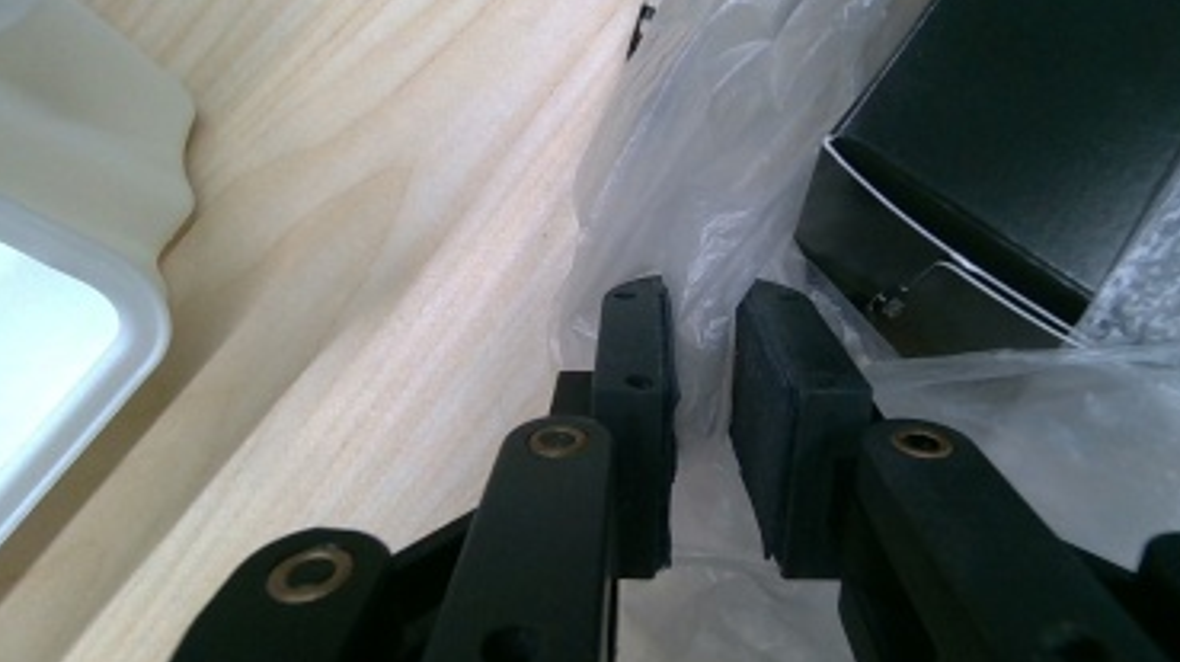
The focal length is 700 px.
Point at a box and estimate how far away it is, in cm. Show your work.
Pixel: (1002, 155)
Opposite edges: (909, 36), (1160, 190)
Span in the image = √((1160 − 909)² + (190 − 36)²) = 294 px
Real span ≈ 4.3 cm
Distance from the camera = focal length × real span / span in the image = 700 × 4.3 / 294 = 10.2 cm
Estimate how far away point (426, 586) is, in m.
0.069
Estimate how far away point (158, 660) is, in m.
0.130
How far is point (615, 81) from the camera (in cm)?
13.8
